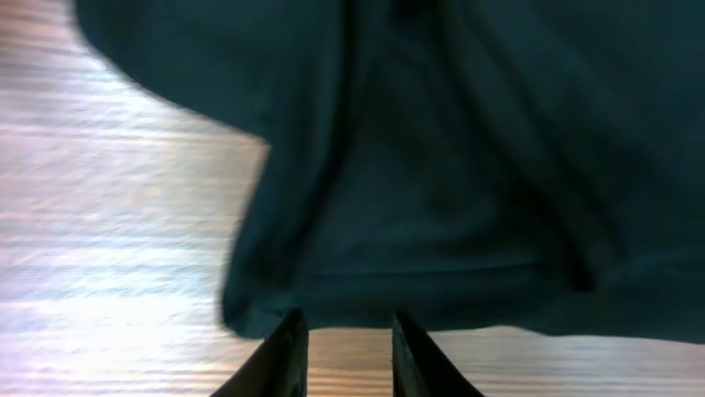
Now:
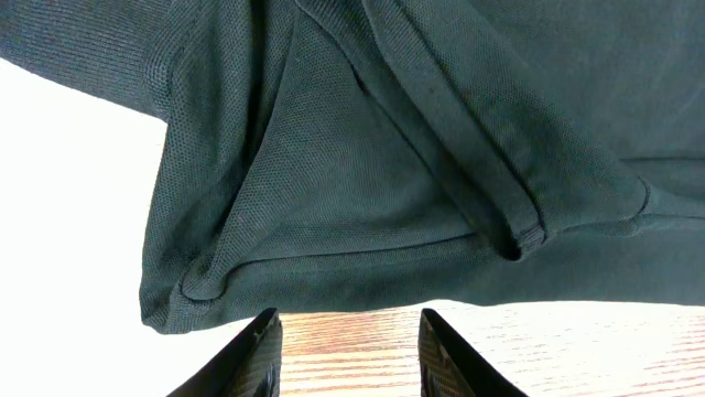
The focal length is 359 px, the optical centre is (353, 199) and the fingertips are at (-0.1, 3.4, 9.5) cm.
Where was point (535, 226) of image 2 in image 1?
[612, 258]
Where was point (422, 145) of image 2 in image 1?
[495, 171]
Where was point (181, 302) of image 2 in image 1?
[256, 310]
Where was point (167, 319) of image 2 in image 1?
[246, 325]
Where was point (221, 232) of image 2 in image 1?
[301, 247]
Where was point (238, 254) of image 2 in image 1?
[313, 267]
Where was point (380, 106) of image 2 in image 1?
[457, 132]
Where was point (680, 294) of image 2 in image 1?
out of view
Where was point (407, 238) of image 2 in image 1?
[475, 262]
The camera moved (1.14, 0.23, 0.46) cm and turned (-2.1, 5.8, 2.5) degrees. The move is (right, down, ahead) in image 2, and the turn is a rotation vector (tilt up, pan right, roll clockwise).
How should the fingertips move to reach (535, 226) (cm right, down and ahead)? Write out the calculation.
Same point in image 1: (612, 258)
Lens distortion: small, but the point shifts too little to triangulate reliably
Depth ≈ 15.2 cm
Right of the camera = (x − centre x) × depth ÷ focal length = (535 − 353) × 15.2 ÷ 359 = 7.7 cm
Down from the camera = (y − centre y) × depth ÷ focal length = (226 − 199) × 15.2 ÷ 359 = 1.1 cm
From the fingertips = (right, down, depth) − fingertips = (7.7, 1.1, 15.2) − (-0.1, 3.4, 9.5) = (7.8, -2.3, 5.7) cm
Between the fingers? no
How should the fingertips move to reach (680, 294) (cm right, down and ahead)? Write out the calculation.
Same point in image 1: out of view, so can't triangulate
Depth ≈ 20.7 cm
Right of the camera ≈ 19.1 cm
Down from the camera ≈ 5.6 cm
From the fingertips = (right, down, depth) − fingertips = (19.1, 5.6, 20.7) − (-0.1, 3.4, 9.5) = (19.2, 2.2, 11.2) cm
Between the fingers? no
